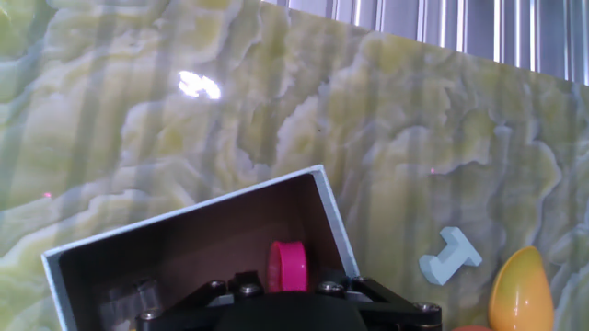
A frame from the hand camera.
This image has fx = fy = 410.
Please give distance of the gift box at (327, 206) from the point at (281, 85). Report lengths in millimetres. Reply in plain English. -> Straight-line distance, the gift box at (327, 206) to the point at (281, 85): 111 mm.
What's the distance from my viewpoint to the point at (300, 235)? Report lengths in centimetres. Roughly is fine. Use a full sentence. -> The distance from the camera to the point at (300, 235) is 30 cm.
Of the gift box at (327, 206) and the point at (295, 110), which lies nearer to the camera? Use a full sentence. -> The gift box at (327, 206) and the point at (295, 110) differ in depth, and the closer of them is the gift box at (327, 206).
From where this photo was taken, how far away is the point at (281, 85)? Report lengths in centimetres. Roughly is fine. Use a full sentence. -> The point at (281, 85) lies at roughly 31 cm from the camera.
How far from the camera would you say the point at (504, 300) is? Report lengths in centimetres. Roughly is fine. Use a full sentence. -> In camera coordinates, the point at (504, 300) has a depth of 31 cm.
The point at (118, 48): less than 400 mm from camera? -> yes
